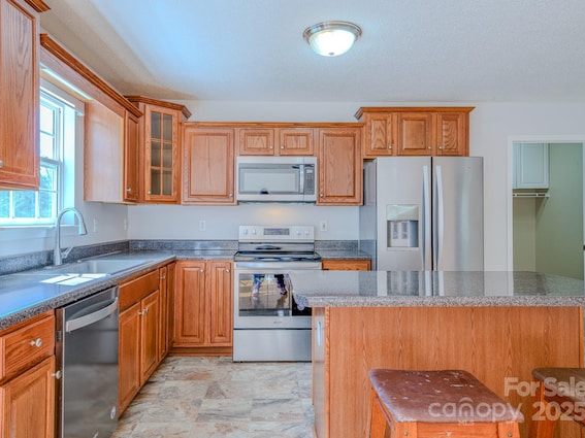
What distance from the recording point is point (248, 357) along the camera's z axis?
3.03m

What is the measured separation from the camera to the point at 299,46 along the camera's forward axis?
2.49 meters

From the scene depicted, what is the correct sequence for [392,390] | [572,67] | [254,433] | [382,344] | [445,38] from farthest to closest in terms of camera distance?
[572,67], [445,38], [254,433], [382,344], [392,390]

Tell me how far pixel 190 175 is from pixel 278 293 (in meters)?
1.36

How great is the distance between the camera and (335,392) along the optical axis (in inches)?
60.9

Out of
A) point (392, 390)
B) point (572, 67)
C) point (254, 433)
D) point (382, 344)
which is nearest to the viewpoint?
point (392, 390)

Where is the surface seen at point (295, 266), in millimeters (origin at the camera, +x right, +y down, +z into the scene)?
(24, 404, 3071)

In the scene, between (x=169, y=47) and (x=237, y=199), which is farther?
(x=237, y=199)

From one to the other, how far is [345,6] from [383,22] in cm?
30

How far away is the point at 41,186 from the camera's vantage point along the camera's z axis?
7.71 feet

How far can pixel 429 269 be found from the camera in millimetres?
3082

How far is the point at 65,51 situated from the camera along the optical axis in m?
1.91

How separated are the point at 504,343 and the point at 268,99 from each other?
291 cm

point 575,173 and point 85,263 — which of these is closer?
point 85,263

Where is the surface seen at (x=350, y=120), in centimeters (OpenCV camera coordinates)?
(59, -102, 373)

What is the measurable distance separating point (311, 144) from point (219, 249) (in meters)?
1.39

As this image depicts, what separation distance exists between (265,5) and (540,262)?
183 inches

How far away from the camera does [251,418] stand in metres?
2.17

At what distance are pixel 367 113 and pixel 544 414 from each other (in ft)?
8.73

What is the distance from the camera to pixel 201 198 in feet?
11.0

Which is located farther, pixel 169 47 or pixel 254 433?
pixel 169 47

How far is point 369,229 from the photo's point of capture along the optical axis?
10.8ft

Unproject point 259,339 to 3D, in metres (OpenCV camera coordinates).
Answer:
(-0.28, 1.02, 3.04)
